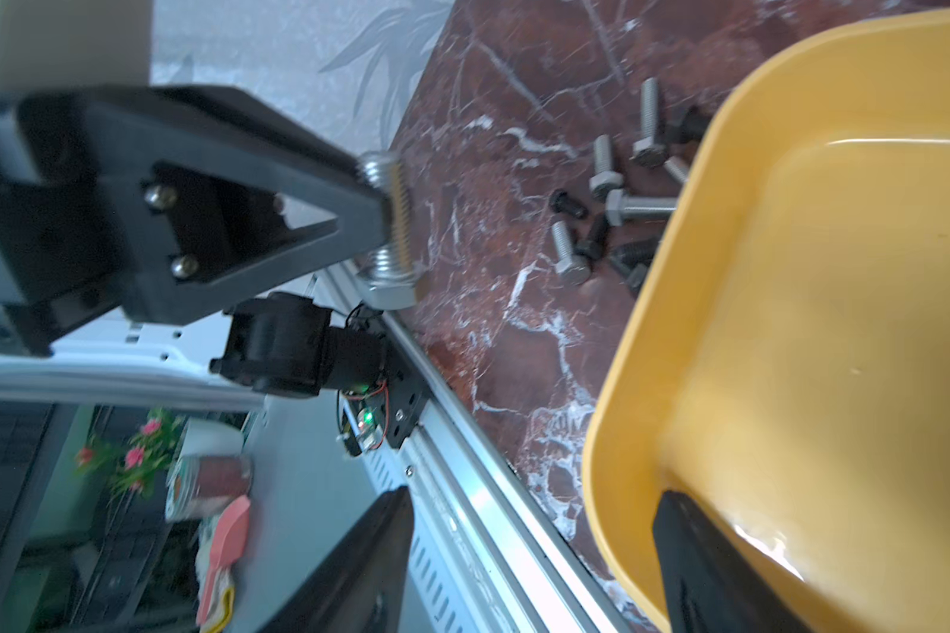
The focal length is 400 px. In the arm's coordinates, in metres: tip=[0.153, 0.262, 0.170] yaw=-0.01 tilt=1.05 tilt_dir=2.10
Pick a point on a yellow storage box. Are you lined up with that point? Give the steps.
Yellow storage box: pixel (899, 353)
Going straight down, the gripper lands at: (740, 479)
Error right in the picture ≈ 0.075 m
Error up in the picture ≈ 0.051 m
Picture right, in the arm's axes = (cos(yaw), sin(yaw)) = (cos(-0.01), sin(-0.01)) = (1.000, -0.010)
Picture up, in the arm's axes = (-sin(yaw), cos(yaw)) = (0.010, 1.000)
Move = error right * picture right + error up * picture up = 0.075 * (1.000, -0.010) + 0.051 * (0.010, 1.000) = (0.076, 0.050) m
Goal = tip + move = (0.153, 0.262) + (0.076, 0.050) = (0.229, 0.312) m
Distance to move = sqrt(0.076^2 + 0.050^2) = 0.091 m
Lined up (within 0.02 m)? 0.091 >= 0.02, so no
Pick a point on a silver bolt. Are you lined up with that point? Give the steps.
Silver bolt: pixel (392, 217)
Going straight down, the gripper lands at: (740, 479)
Error right in the picture ≈ -0.040 m
Error up in the picture ≈ 0.078 m
Picture right, in the arm's axes = (cos(yaw), sin(yaw)) = (cos(-0.01), sin(-0.01)) = (1.000, -0.010)
Picture up, in the arm's axes = (-sin(yaw), cos(yaw)) = (0.010, 1.000)
Move = error right * picture right + error up * picture up = -0.040 * (1.000, -0.010) + 0.078 * (0.010, 1.000) = (-0.039, 0.078) m
Goal = tip + move = (0.153, 0.262) + (-0.039, 0.078) = (0.114, 0.340) m
Distance to move = sqrt((-0.039)^2 + 0.078^2) = 0.087 m
Lined up (within 0.02 m)? 0.087 >= 0.02, so no
